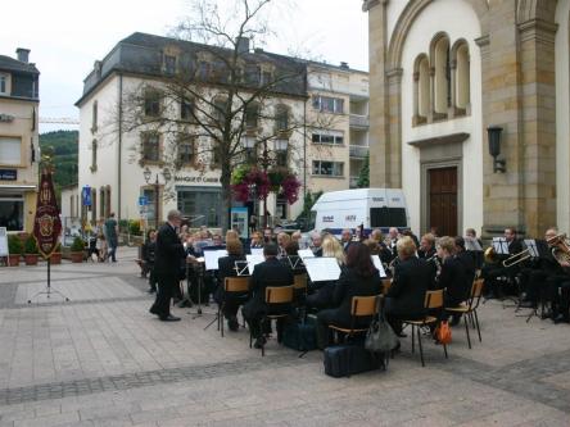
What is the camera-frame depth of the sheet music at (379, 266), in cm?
847.7
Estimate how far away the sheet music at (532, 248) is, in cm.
1076.2
